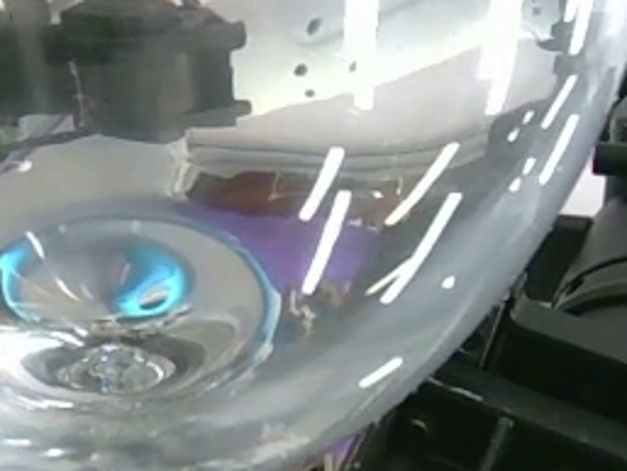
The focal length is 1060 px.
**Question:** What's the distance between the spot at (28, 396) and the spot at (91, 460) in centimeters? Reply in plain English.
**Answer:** Around 0.9 centimeters.

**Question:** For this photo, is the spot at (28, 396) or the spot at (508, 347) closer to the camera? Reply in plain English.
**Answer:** The spot at (28, 396) is nearer.

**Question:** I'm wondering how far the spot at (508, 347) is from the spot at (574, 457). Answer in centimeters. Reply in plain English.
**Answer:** Roughly 2.6 centimeters.

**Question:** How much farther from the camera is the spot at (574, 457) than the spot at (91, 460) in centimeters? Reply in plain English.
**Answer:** Around 10.3 centimeters, I think.

